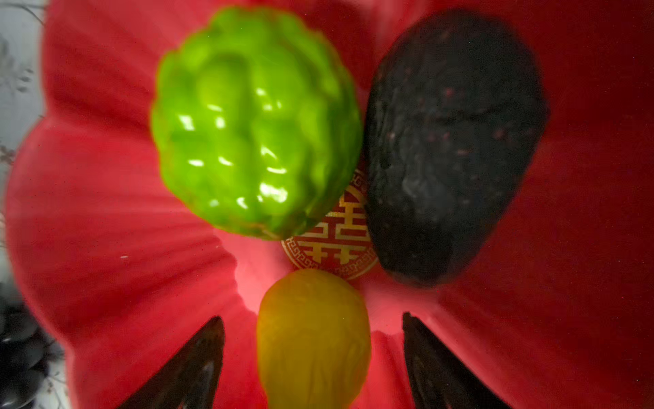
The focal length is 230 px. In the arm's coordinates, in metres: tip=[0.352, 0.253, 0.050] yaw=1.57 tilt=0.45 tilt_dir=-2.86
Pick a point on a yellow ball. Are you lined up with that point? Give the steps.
Yellow ball: pixel (313, 340)
Spot straight below the gripper: (313, 330)
Offset right in the image ≈ 0.002 m
Offset up in the image ≈ 0.004 m
Image right, in the arm's axes = (cos(yaw), sin(yaw)) = (cos(1.57), sin(1.57)) = (0.001, 1.000)
Image up, in the arm's axes = (-sin(yaw), cos(yaw)) = (-1.000, 0.001)
Move = offset right * image right + offset up * image up = 0.002 * (0.001, 1.000) + 0.004 * (-1.000, 0.001) = (-0.004, 0.002) m
Target = tip + move = (0.352, 0.253) + (-0.004, 0.002) = (0.348, 0.255) m
Length of the move = sqrt((-0.004)^2 + 0.002^2) = 0.004 m
Lined up (within 0.02 m)? 0.004 < 0.02, so yes
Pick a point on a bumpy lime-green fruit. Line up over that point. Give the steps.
Bumpy lime-green fruit: pixel (254, 123)
Spot straight below the gripper: (313, 330)
Offset right in the image ≈ -0.009 m
Offset up in the image ≈ 0.068 m
Image right, in the arm's axes = (cos(yaw), sin(yaw)) = (cos(1.57), sin(1.57)) = (0.001, 1.000)
Image up, in the arm's axes = (-sin(yaw), cos(yaw)) = (-1.000, 0.001)
Move = offset right * image right + offset up * image up = -0.009 * (0.001, 1.000) + 0.068 * (-1.000, 0.001) = (-0.068, -0.009) m
Target = tip + move = (0.352, 0.253) + (-0.068, -0.009) = (0.284, 0.244) m
Length of the move = sqrt((-0.068)^2 + (-0.009)^2) = 0.069 m
Lined up before moving (within 0.02 m)? 0.069 >= 0.02, so no
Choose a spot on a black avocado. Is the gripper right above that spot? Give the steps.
Black avocado: pixel (453, 141)
Spot straight below the gripper: (313, 330)
Offset right in the image ≈ 0.043 m
Offset up in the image ≈ 0.066 m
Image right, in the arm's axes = (cos(yaw), sin(yaw)) = (cos(1.57), sin(1.57)) = (0.001, 1.000)
Image up, in the arm's axes = (-sin(yaw), cos(yaw)) = (-1.000, 0.001)
Move = offset right * image right + offset up * image up = 0.043 * (0.001, 1.000) + 0.066 * (-1.000, 0.001) = (-0.066, 0.043) m
Target = tip + move = (0.352, 0.253) + (-0.066, 0.043) = (0.286, 0.296) m
Length of the move = sqrt((-0.066)^2 + 0.043^2) = 0.079 m
Lined up (within 0.02 m)? 0.079 >= 0.02, so no
